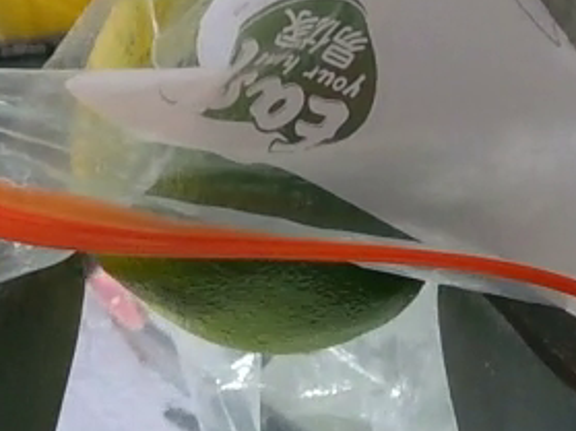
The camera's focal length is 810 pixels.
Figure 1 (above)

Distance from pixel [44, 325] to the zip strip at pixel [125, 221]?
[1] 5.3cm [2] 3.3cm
2
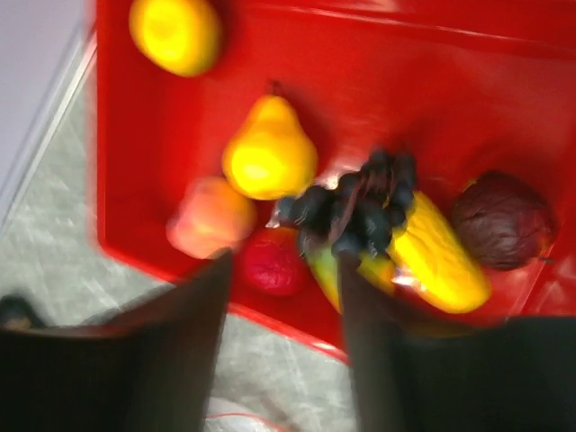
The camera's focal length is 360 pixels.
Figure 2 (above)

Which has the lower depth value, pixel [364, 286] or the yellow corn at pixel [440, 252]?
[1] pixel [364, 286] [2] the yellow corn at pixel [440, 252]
1
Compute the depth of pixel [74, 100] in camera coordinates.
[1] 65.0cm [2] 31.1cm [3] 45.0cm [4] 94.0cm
3
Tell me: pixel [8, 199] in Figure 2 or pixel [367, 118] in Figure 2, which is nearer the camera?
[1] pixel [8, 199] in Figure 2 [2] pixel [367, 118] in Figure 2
2
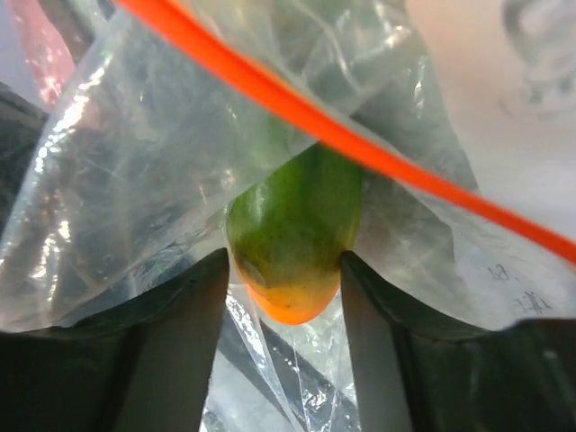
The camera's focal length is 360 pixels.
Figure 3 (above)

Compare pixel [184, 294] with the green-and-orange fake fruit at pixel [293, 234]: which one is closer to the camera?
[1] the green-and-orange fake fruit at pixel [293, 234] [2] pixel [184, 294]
2
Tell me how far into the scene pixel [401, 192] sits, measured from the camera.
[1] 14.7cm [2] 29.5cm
1
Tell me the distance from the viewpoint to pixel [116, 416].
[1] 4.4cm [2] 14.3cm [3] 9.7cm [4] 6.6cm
4
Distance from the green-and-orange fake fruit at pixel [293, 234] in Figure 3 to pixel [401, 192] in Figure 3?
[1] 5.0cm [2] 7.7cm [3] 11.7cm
1
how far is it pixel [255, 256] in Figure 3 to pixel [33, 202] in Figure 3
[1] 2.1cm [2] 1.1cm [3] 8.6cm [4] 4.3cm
3
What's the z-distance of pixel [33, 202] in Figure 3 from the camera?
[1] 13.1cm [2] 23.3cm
1
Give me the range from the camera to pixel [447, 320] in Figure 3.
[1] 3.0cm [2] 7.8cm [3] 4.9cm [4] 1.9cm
2
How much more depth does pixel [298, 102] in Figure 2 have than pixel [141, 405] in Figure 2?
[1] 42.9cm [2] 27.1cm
2
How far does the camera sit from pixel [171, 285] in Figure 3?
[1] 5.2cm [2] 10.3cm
2
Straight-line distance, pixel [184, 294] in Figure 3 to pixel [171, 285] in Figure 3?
0.9cm.
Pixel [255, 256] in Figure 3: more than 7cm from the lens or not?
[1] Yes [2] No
1
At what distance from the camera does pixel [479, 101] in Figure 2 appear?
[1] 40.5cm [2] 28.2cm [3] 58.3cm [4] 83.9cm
2
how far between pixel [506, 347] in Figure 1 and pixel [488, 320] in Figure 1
1.0cm.
